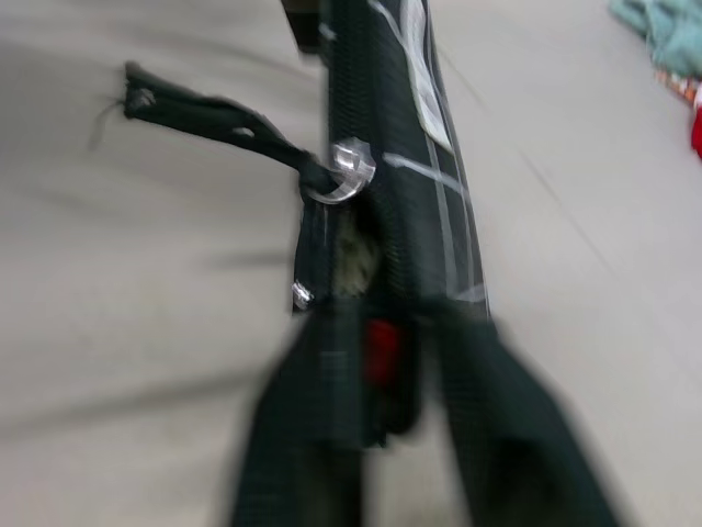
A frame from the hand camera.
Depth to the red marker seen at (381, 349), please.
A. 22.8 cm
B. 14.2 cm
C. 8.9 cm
C.
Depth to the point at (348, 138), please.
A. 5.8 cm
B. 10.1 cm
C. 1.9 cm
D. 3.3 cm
B.
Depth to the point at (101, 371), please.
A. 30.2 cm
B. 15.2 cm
B.
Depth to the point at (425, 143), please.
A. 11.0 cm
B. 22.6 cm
A.
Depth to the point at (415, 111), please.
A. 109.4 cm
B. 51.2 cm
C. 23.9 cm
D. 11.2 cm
D.
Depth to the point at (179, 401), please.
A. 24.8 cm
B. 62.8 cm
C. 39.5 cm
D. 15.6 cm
D.
